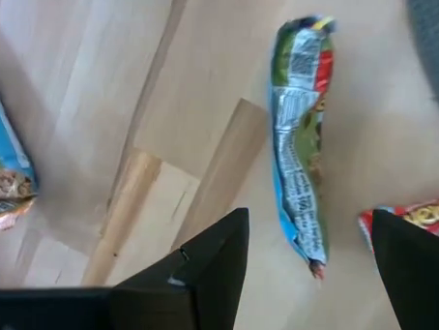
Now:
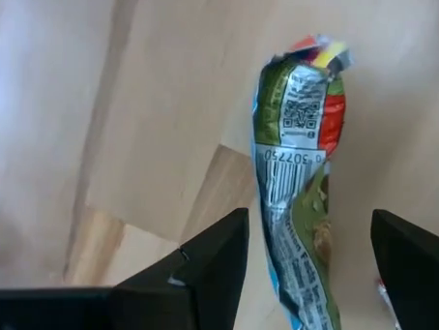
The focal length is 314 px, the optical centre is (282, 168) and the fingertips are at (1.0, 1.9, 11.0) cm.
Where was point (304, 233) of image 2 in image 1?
[302, 159]
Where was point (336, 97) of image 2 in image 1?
[327, 52]
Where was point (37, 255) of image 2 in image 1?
[88, 188]
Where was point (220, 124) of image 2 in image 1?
[243, 82]
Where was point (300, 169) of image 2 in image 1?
[301, 103]
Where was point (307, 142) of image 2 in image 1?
[306, 84]
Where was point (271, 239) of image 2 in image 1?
[278, 153]
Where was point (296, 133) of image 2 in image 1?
[299, 77]
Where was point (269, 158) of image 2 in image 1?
[280, 94]
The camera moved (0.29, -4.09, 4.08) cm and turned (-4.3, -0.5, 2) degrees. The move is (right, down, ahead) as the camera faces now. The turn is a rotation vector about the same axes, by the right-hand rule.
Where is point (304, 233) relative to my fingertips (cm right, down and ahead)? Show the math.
Same point in image 1: (302, 159)
Lens distortion: small
Without the rotation = (302, 159) rotated by (4.3, 0.5, -2) degrees = (304, 135)
Parallax in y = 135 - 233 = -98 px
Pixels from centre = 135 - 168 = -33 px
Depth = (focal length · move down - pixels from centre · move ahead) / parallax = (314 · (-4.09) - (-33) · 4.08) / (-98) = (-1284.26 - (-134.64)) / (-98) = -1149.62 / (-98) = 11.7 cm
Right of the camera = (x - centre x) · depth / focal length = (304 - 282) · 11.7 / 314 = 0.8 cm
Down from the camera = (y - centre y) · depth / focal length = (233 - 168) · 11.7 / 314 = 2.4 cm
From the fingertips = (right, down, depth) - fingertips = (0.8, 2.4, 11.7) - (1.0, 1.9, 11.0) = (-0.2, 0.5, 0.7) cm
Is that point where the fingertips would close? yes
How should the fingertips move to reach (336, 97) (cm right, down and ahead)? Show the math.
Same point in image 1: (327, 52)
Lens distortion: small
Without the rotation = (327, 52) rotated by (4.3, 0.5, -2) degrees = (327, 23)
Parallax in y = 23 - 97 = -74 px
Pixels from centre = 23 - 168 = -145 px
Depth = (focal length · move down - pixels from centre · move ahead) / parallax = (314 · (-4.09) - (-145) · 4.08) / (-74) = (-1284.26 - (-591.6)) / (-74) = -692.66 / (-74) = 9.4 cm
Right of the camera = (x - centre x) · depth / focal length = (336 - 282) · 9.4 / 314 = 1.6 cm
Down from the camera = (y - centre y) · depth / focal length = (97 - 168) · 9.4 / 314 = -2.1 cm
From the fingertips = (right, down, depth) - fingertips = (1.6, -2.1, 9.4) - (1.0, 1.9, 11.0) = (0.6, -4.0, -1.6) cm
Is that point where the fingertips would close? no
